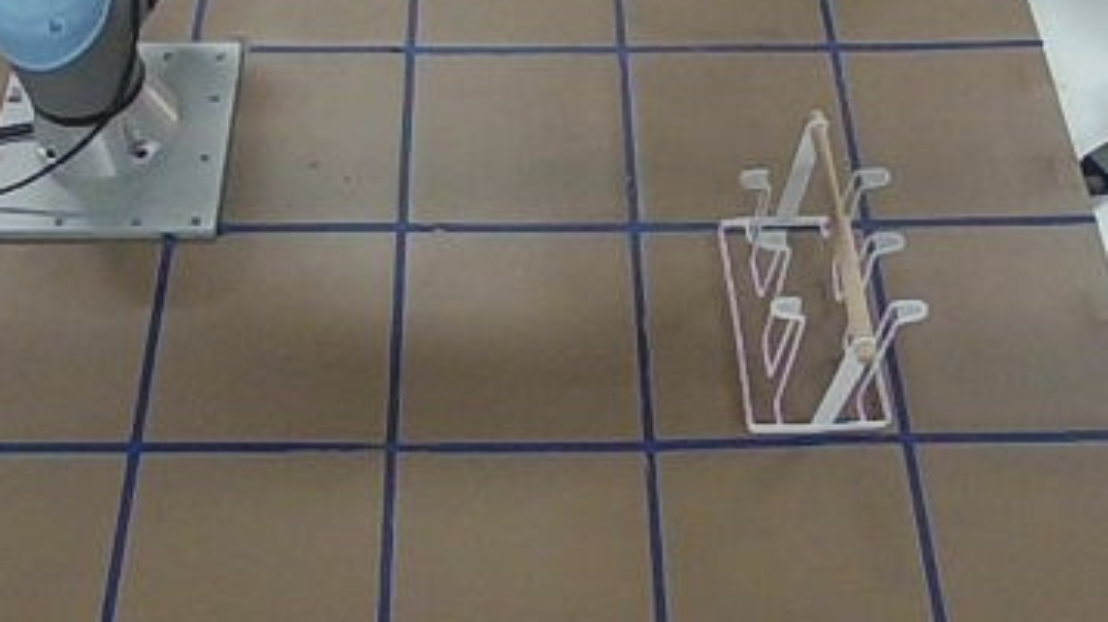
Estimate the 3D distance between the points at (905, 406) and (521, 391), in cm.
36.2
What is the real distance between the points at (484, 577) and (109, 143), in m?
0.572
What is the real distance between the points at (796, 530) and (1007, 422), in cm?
23.1
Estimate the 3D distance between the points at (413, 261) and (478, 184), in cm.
11.5
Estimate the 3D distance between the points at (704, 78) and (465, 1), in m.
0.294
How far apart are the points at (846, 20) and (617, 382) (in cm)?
53.6
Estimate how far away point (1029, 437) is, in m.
1.057
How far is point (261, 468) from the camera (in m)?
1.053
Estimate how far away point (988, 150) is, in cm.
122.3
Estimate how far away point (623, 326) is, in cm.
112.0
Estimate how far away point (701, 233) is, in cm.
117.3
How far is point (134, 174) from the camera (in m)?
1.187
